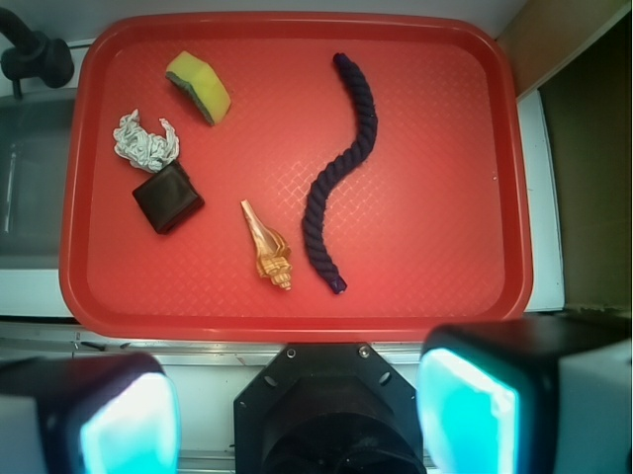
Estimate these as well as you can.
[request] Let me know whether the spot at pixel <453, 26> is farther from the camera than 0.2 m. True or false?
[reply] true
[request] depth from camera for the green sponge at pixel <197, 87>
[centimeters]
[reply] 26.2 cm
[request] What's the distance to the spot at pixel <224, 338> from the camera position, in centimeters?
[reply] 26.7 cm
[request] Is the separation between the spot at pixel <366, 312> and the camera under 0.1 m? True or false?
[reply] false
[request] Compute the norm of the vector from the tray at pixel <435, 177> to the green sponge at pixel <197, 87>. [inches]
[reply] 8.7 in
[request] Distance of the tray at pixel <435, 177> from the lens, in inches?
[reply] 11.5 in
